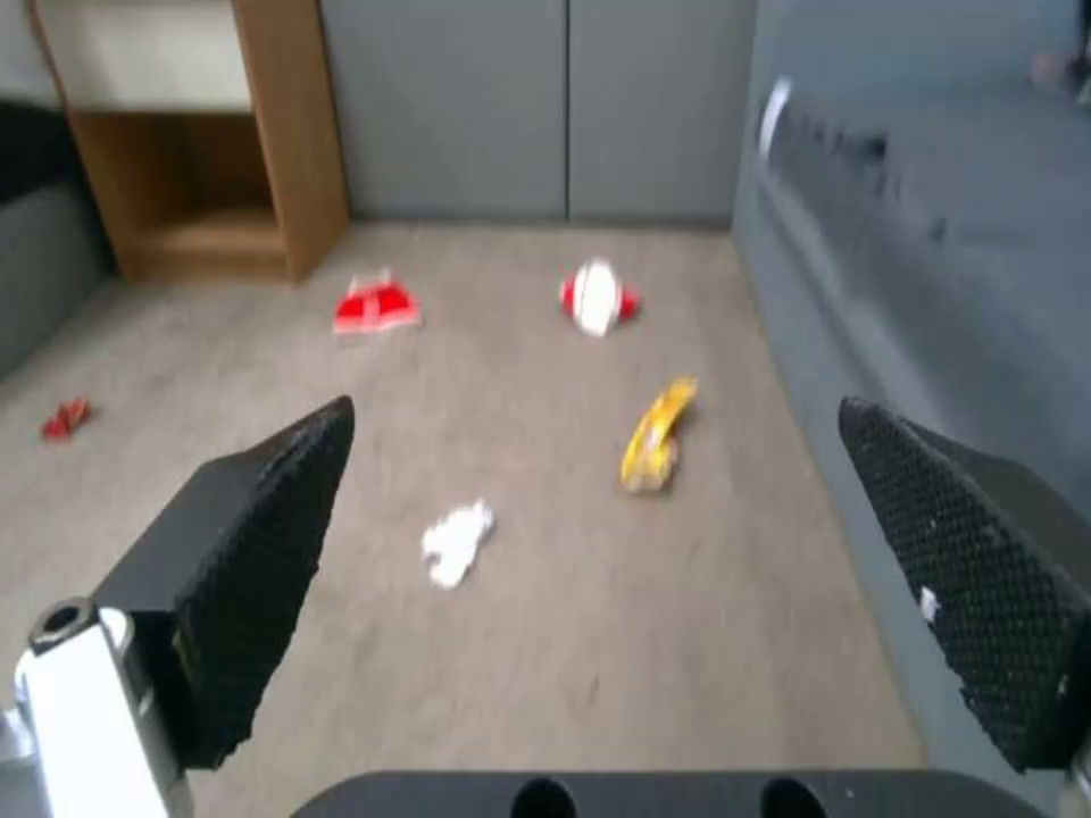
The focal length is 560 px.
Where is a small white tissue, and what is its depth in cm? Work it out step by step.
Position in the image: (449, 543)
Edge pixels: (430, 576), (479, 500)
Size in the image = √((479 − 430)² + (576 − 500)²) = 90 px
Actual size ≈ 10.5 cm
Depth = focal length × actual size ÷ size in the image = 560 × 10.5 ÷ 90 = 65.3 cm
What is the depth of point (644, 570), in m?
0.63
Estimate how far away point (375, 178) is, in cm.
139.7
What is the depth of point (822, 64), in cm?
98.7
